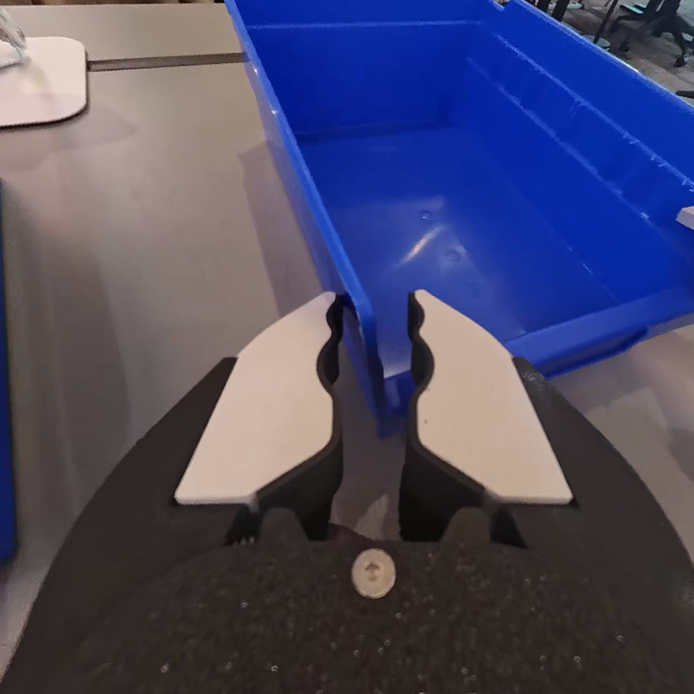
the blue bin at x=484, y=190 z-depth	28.1 cm
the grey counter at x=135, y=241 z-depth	24.5 cm
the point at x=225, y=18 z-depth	43.9 cm
